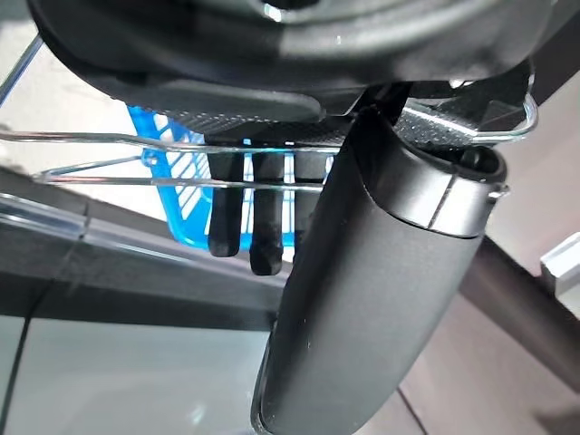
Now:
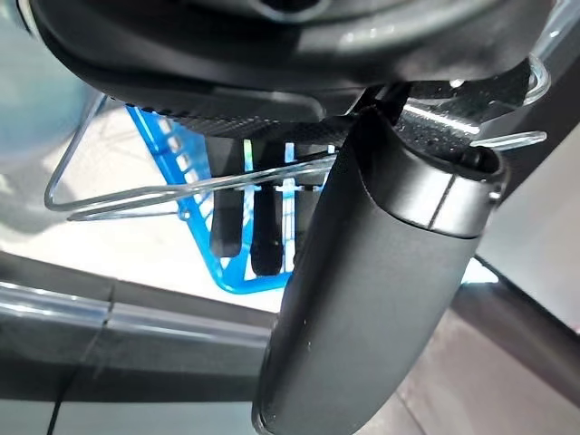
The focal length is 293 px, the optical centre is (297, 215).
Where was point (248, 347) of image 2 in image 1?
[229, 276]
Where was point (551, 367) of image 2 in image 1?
[497, 306]
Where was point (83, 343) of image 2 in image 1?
[58, 256]
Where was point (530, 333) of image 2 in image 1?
[484, 277]
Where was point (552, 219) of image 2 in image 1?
[524, 173]
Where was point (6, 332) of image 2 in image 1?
out of view
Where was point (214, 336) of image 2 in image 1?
[194, 262]
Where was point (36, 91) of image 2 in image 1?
out of view
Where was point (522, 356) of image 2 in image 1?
[474, 296]
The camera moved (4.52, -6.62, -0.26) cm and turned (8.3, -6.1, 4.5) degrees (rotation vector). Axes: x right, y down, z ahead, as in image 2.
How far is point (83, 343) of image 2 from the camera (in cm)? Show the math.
Match in image 1: (58, 256)
Lens distortion: small
Corrected for the turn = (58, 256) rotated by (-8.3, 6.1, -4.5) degrees = (104, 313)
Disparity in y = 313 - 343 = -30 px
Pixels from centre = 313 - 215 = 98 px
Depth = (focal length * move down - pixels from centre * move ahead) / disparity = (293 * (-6.62) - 98 * (-0.26)) / (-30) = (-1939.66 - (-25.48)) / (-30) = -1914.18 / (-30) = 63.8 cm
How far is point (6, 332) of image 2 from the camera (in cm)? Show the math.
Match in image 1: out of view, so can't triangulate
Depth by eye ≈ 56.1 cm
